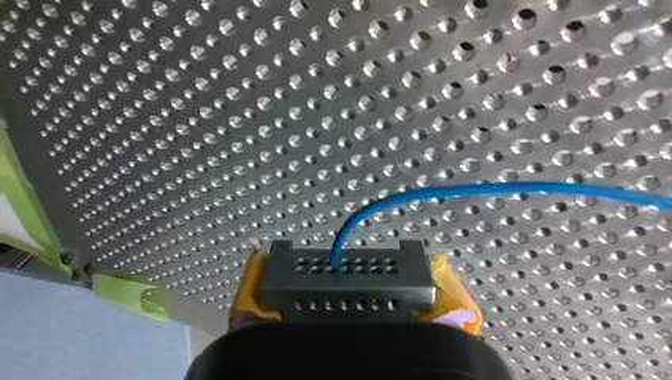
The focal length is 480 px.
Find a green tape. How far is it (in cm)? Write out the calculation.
Location: (132, 293)
Opposite edges: (93, 279), (165, 306)
Apparent size = sqrt((165 - 93)^2 + (306 - 279)^2) = 77 px
Physical size ≈ 8.2 cm
Distance from the camera = focal length * physical size / apparent size = 480 * 8.2 / 77 = 51.1 cm
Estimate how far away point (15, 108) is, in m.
0.365
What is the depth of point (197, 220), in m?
0.380
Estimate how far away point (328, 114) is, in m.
0.265
